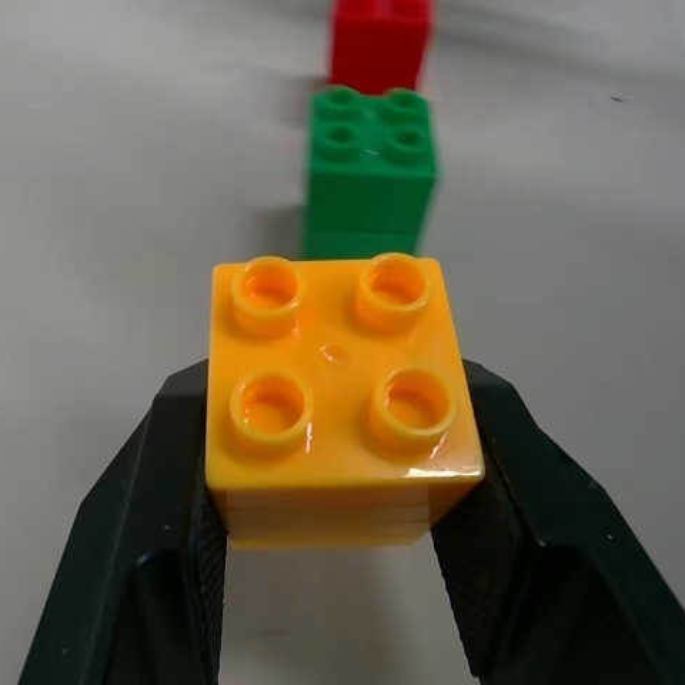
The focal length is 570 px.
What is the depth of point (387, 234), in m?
0.147
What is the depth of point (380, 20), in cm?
17.2
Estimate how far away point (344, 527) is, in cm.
7.8
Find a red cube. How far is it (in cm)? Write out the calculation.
Location: (377, 34)
Edge pixels: (331, 47), (425, 47)
Apparent span = 425 - 331 = 94 px
True span ~ 3.0 cm
Distance from the camera = focal length * true span / apparent span = 570 * 3.0 / 94 = 18.2 cm
